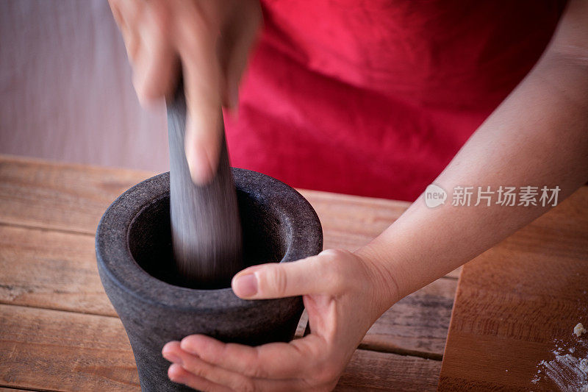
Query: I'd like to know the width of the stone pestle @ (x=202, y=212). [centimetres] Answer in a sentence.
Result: A grasp on the stone pestle @ (x=202, y=212) requires a jaw opening of about 4.4 cm.
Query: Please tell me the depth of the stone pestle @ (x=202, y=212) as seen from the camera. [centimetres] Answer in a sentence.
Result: The estimated depth of the stone pestle @ (x=202, y=212) from the camera is 54.0 cm.
